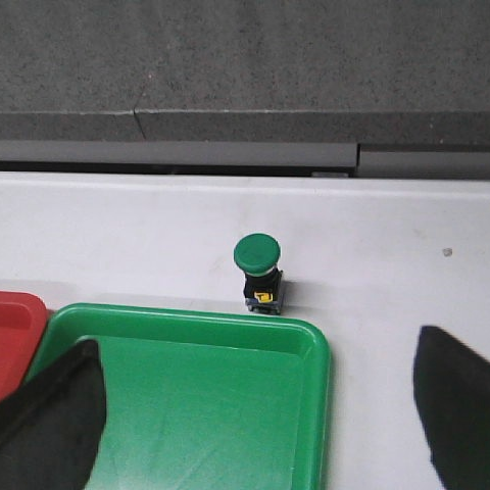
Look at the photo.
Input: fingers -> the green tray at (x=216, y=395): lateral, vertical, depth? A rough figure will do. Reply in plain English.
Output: To get to the green tray at (x=216, y=395): 3 cm left, 20 cm down and 24 cm forward.
